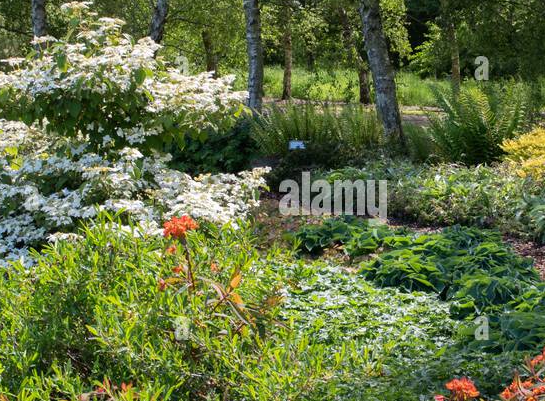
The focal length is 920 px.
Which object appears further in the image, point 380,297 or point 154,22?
point 154,22

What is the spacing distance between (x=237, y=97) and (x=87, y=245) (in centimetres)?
307

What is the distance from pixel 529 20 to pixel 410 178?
21.5 feet

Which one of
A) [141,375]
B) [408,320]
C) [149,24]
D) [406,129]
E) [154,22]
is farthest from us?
[149,24]

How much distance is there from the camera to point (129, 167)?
5.75m

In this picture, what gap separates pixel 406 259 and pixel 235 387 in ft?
9.43

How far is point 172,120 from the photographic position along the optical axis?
6.33 metres

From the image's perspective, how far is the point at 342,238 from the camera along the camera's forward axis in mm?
6760

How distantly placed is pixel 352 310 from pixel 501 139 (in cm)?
718

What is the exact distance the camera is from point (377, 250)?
21.2ft

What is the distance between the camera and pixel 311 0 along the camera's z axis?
910 inches

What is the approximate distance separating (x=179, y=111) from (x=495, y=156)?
5884 mm

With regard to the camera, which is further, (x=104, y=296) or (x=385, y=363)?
(x=385, y=363)

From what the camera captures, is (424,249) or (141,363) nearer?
(141,363)

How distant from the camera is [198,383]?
297 cm

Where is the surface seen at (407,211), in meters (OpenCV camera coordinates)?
(1.27, 0.10, 8.60)

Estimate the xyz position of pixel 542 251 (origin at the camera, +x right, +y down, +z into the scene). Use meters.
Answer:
(2.06, 0.39, 6.87)

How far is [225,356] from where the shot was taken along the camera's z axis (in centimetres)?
297

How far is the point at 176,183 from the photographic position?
5858 millimetres

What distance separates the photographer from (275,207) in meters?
8.27

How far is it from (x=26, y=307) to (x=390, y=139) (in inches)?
368

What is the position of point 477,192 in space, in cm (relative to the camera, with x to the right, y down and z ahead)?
(187, -7, 829)

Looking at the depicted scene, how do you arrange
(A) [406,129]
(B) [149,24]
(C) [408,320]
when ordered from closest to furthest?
1. (C) [408,320]
2. (A) [406,129]
3. (B) [149,24]
